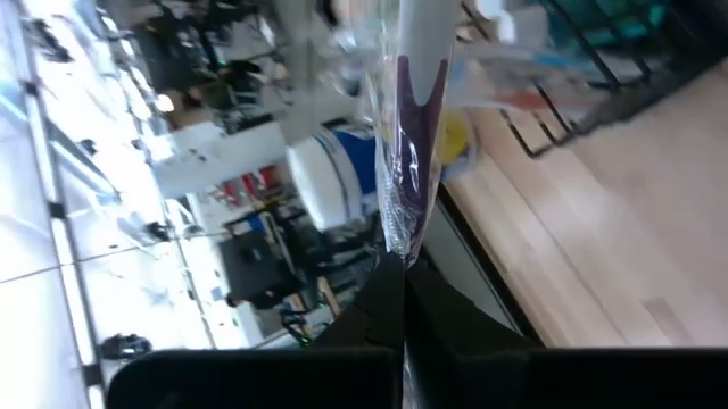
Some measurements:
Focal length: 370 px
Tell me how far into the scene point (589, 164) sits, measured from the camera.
Approximately 34.4 cm
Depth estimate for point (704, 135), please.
Approximately 25.7 cm
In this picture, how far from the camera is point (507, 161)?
Approximately 44.2 cm
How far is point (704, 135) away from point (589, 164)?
Approximately 9.2 cm
